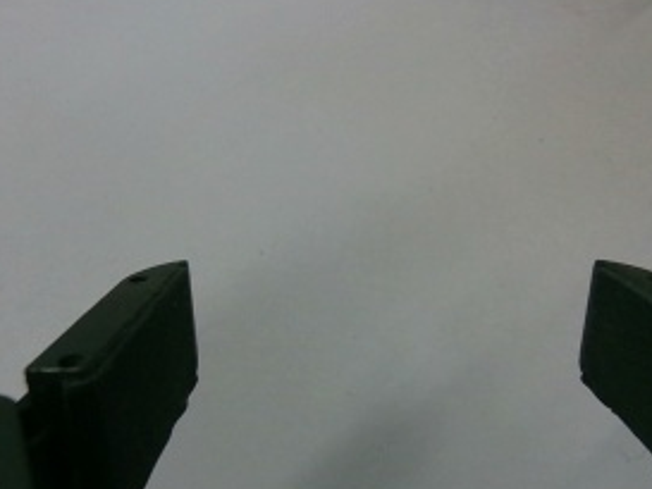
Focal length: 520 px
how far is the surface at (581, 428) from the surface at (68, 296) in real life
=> Best guess: 0.178 m.
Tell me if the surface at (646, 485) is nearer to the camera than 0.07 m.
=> no
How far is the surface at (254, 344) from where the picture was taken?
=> The surface at (254, 344) sits about 0.173 m away.
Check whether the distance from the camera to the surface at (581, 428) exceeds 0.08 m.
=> yes
